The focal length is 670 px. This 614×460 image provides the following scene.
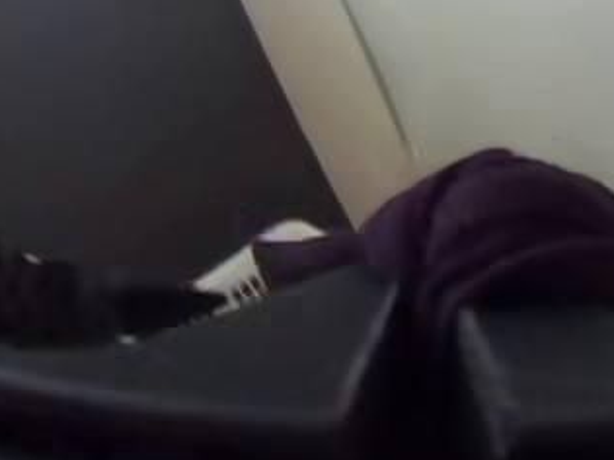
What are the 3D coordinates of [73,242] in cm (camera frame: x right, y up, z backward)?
(-59.9, -5.3, -164.8)

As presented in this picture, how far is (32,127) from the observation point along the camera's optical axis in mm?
1528

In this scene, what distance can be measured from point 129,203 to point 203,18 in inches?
19.90

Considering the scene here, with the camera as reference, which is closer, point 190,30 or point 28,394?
point 28,394

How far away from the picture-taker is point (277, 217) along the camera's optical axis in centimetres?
186.7

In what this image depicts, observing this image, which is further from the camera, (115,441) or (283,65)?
(283,65)

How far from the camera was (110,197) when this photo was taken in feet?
5.43

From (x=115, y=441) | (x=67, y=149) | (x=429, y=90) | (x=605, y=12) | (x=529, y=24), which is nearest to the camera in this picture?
(x=115, y=441)

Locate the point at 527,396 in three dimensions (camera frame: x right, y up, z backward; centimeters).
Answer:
(1.5, -1.2, -4.5)

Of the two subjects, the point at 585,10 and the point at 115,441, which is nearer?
the point at 115,441

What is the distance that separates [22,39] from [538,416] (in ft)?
5.37

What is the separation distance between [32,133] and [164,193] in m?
0.38

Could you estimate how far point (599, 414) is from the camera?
0.131 feet

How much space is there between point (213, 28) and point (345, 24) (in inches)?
20.88

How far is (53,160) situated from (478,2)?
3.733ft

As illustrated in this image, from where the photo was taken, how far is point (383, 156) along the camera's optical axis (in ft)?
4.74

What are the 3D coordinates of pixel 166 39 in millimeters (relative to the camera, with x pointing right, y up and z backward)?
(-359, 457, -1600)

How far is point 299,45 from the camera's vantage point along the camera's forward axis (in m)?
1.49

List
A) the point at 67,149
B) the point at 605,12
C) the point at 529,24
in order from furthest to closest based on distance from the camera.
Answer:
the point at 67,149
the point at 529,24
the point at 605,12

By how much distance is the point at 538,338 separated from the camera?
0.06 m

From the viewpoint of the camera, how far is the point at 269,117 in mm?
1775

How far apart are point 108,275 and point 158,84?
1231 millimetres

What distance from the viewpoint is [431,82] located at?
42.47 inches
